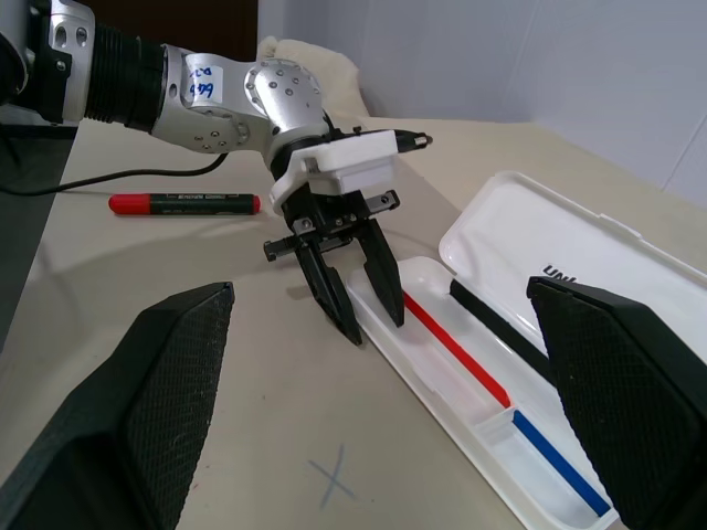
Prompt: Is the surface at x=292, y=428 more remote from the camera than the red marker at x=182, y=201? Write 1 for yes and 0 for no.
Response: 0

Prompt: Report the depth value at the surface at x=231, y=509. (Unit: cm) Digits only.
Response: 18.8

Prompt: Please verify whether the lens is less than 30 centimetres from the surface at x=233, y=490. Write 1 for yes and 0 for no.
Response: 1

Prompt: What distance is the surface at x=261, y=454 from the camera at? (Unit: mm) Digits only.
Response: 211

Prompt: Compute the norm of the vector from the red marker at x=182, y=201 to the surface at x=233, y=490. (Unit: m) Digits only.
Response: 0.256

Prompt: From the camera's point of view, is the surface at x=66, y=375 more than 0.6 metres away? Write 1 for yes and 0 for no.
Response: 0

